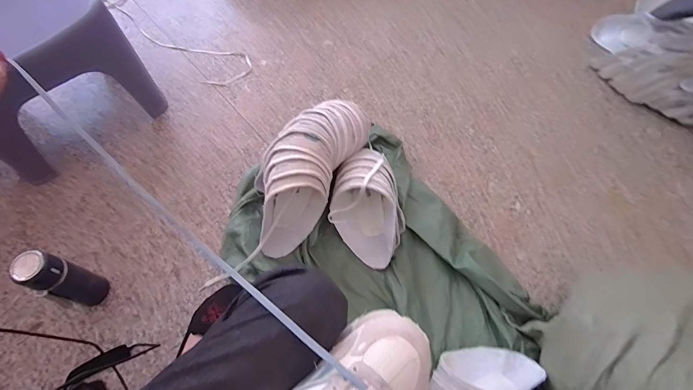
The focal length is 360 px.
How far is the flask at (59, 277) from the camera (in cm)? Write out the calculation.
Endpoints: (11, 261), (105, 297)
Physical span ~ 19.9 cm
Apparent span = sqrt((105 - 11)**2 + (297 - 261)**2) = 101 px
Depth = focal length * physical span / apparent span = 360 * 19.9 / 101 = 70.9 cm
